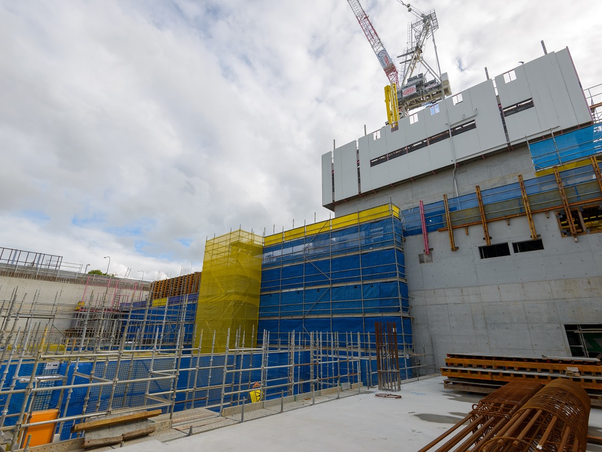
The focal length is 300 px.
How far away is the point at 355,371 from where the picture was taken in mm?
16447

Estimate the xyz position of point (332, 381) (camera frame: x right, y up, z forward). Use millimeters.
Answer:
(1755, -8712, 16904)

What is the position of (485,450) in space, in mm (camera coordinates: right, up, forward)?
(2042, -2475, 3290)

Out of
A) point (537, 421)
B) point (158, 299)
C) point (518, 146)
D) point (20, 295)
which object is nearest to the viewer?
point (537, 421)

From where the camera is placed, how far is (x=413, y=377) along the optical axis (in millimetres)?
15894

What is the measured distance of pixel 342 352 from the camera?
770 inches

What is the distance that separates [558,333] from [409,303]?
7399mm

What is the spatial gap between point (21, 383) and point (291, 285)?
16.4 m

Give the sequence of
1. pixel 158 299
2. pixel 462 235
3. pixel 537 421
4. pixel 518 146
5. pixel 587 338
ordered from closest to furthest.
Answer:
pixel 537 421 < pixel 587 338 < pixel 462 235 < pixel 518 146 < pixel 158 299

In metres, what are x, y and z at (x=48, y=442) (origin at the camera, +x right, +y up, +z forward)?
(-5.10, -4.37, 6.26)

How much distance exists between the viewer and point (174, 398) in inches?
272

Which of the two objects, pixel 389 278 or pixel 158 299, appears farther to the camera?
pixel 158 299

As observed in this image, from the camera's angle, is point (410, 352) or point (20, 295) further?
point (20, 295)

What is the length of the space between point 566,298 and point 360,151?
70.2 ft

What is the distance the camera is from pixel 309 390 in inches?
696

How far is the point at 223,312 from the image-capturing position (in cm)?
2408

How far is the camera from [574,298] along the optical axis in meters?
14.4

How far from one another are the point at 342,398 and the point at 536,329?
11562 millimetres

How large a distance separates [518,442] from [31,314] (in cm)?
2604

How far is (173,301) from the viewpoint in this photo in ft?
118

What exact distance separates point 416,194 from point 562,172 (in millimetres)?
11323

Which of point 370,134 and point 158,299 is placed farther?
point 158,299

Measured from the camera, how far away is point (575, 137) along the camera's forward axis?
58.5ft
